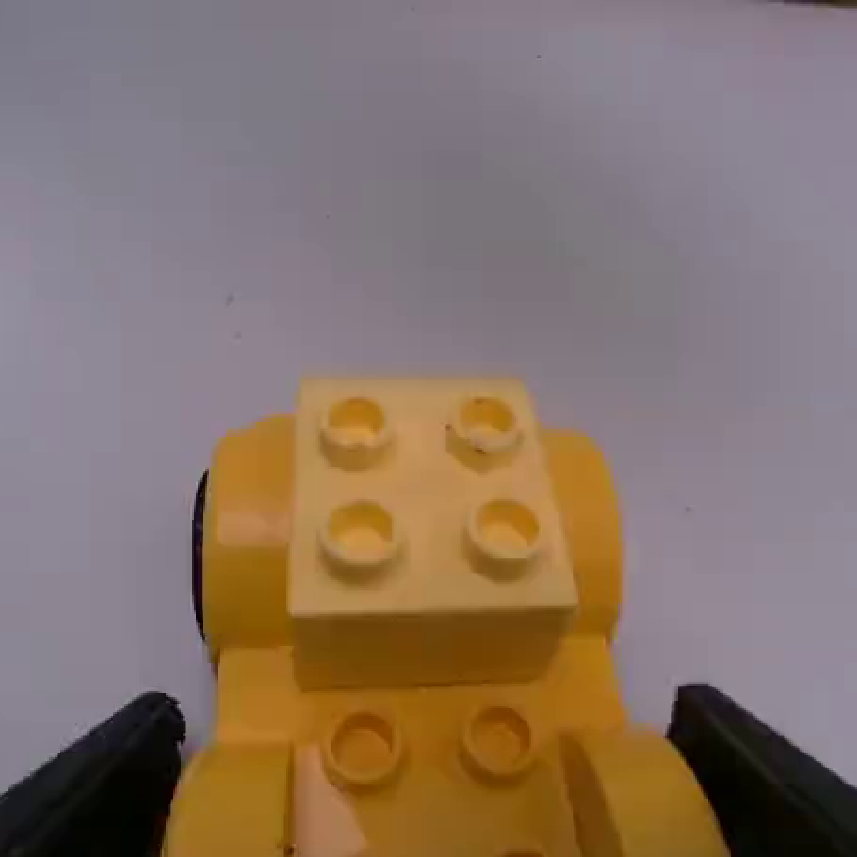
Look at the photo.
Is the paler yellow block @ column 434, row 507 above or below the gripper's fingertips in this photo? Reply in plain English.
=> In the photo, the paler yellow block @ column 434, row 507 is above the gripper's fingertips.
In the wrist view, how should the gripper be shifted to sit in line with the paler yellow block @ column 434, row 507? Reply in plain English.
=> The gripper is lined up with the paler yellow block @ column 434, row 507 once it moves 0.0 cm right and 2.9 cm up.
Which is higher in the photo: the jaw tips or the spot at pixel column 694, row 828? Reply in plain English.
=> The jaw tips are higher in the photo.
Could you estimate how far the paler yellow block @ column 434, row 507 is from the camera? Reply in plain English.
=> The z-distance from the camera to the paler yellow block @ column 434, row 507 is 8.9 cm.
